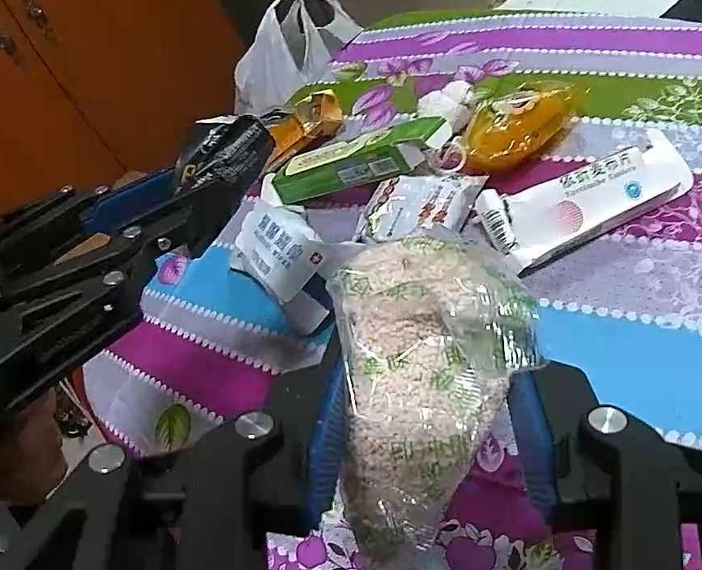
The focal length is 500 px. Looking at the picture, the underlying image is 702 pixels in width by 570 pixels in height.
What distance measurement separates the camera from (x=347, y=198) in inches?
15.99

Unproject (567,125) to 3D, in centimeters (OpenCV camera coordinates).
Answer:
(16.6, -12.1, 34.6)

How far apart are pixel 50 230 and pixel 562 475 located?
21.1 cm

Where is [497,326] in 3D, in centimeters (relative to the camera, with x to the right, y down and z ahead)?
(3.2, 1.0, 10.8)

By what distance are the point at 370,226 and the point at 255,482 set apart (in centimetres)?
26.7

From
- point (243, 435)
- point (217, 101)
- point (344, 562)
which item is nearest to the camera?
point (243, 435)

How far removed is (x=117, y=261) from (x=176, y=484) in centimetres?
10.3

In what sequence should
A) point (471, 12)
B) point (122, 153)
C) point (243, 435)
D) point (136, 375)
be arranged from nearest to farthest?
point (243, 435)
point (136, 375)
point (471, 12)
point (122, 153)

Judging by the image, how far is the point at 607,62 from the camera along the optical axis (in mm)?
367

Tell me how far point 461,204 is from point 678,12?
1165 mm

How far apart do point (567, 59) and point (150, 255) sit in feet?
1.309

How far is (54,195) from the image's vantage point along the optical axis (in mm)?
205

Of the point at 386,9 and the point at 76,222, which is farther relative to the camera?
the point at 386,9

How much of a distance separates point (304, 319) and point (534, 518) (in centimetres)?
18.9

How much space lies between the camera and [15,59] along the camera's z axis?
0.698 m

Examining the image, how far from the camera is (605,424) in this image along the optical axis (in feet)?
0.243

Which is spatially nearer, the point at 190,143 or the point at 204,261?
the point at 190,143

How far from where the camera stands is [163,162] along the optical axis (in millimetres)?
1016

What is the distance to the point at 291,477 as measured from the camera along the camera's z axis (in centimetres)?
7.7

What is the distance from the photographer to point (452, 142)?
0.336 m

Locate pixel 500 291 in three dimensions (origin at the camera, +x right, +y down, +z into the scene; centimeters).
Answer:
(3.5, 0.2, 11.5)

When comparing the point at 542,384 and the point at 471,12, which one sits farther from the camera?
the point at 471,12

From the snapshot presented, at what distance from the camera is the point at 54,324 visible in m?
0.132
